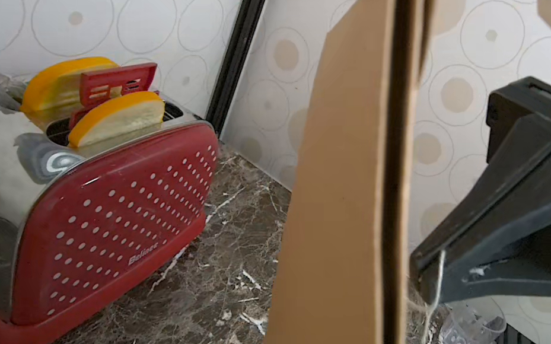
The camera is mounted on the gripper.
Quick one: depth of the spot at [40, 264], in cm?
41.2 cm.
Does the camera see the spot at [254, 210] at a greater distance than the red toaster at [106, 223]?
Yes.
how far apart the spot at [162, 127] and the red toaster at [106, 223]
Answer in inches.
4.3 in.
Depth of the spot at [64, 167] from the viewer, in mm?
405 mm.
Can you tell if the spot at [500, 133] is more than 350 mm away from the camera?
No.
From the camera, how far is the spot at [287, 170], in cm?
90.6 cm.
